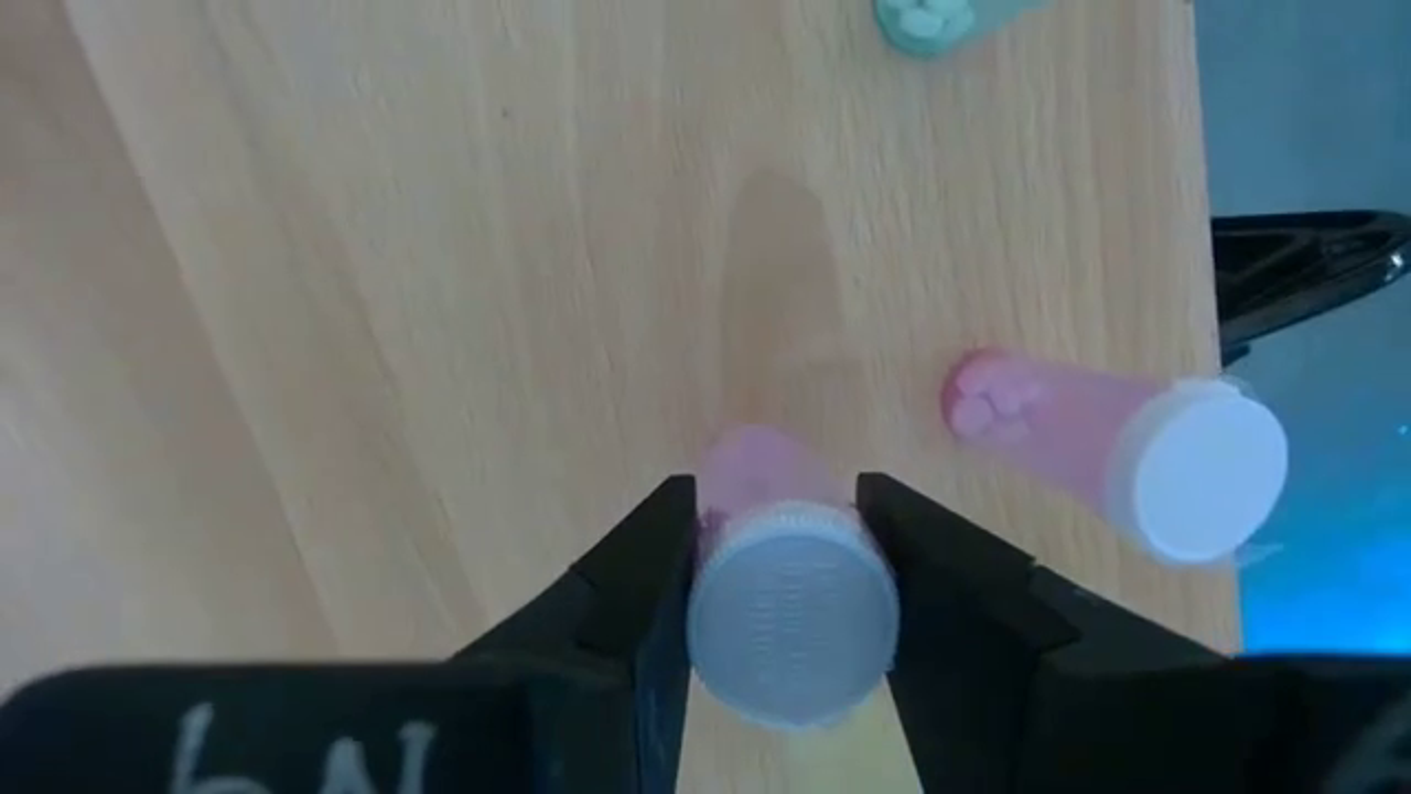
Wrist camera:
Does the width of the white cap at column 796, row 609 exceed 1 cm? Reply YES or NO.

YES

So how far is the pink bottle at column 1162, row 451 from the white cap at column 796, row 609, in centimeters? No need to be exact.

6 cm

